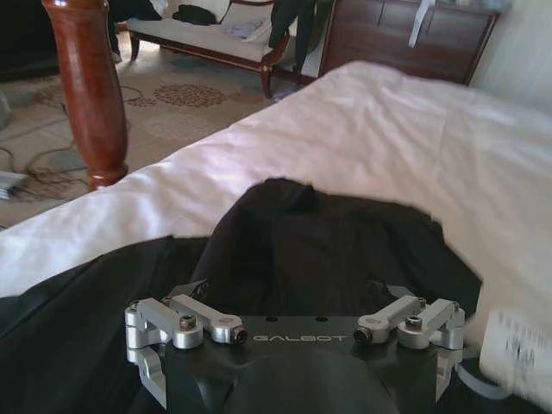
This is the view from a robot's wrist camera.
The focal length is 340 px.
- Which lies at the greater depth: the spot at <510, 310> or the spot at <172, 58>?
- The spot at <172, 58>.
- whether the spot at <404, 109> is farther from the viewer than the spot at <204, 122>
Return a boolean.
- False
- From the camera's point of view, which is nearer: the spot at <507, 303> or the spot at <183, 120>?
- The spot at <507, 303>.
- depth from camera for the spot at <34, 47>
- 2.60 metres.
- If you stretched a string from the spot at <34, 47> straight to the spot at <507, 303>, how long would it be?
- 3.35 metres.
